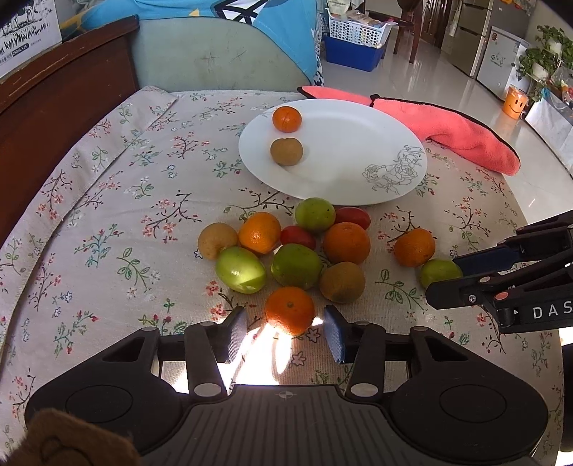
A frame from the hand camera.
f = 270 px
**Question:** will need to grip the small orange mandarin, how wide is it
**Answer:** 3 cm

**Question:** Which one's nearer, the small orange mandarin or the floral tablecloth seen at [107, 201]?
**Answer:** The small orange mandarin

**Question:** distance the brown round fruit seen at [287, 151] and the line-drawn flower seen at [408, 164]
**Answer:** 13 cm

